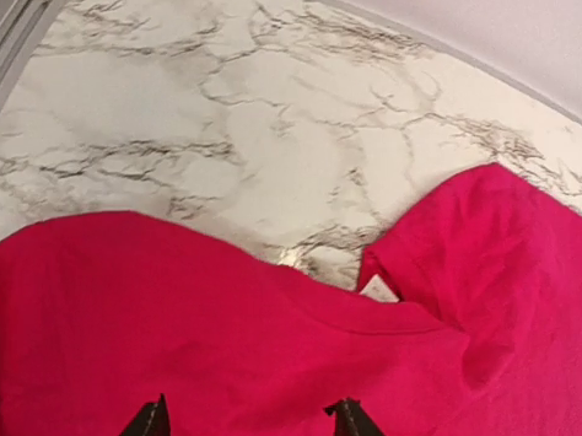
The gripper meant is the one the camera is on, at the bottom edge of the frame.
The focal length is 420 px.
end effector to the garment seen at [215, 332] axial (centimetres): 11.1
the garment seen at [215, 332] left-right offset from the gripper axis (centimetres; use signs: + is left): 1.9
